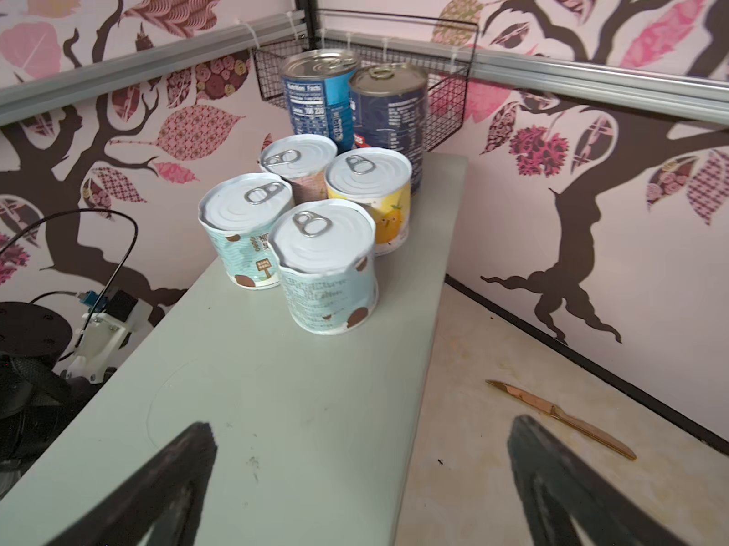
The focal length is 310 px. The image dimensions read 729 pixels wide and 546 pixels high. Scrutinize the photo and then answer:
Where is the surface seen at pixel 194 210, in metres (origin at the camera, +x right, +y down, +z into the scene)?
(-0.357, -0.124, 0.633)

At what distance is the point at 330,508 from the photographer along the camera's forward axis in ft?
0.535

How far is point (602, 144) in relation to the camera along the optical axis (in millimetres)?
415

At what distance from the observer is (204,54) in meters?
0.494

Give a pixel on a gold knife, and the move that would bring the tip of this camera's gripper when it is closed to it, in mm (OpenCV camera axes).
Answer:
[560, 415], offset (322, 170, 418)

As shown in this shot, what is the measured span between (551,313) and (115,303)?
27.42 inches

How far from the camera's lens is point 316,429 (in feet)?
0.615

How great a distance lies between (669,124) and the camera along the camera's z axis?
1.179 ft

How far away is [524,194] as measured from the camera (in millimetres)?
527

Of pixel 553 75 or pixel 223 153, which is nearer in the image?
pixel 553 75

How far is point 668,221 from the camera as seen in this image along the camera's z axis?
415 mm

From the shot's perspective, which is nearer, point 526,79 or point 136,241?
point 526,79

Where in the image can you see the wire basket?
(451, 119)

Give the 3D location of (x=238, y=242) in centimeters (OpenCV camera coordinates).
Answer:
(-9.4, -2.2, 22.7)

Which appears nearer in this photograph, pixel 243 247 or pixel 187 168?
pixel 243 247

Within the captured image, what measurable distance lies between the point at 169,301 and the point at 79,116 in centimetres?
37.6

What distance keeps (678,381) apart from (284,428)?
64.9cm

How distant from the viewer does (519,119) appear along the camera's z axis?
46.6cm

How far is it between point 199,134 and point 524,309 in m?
0.725
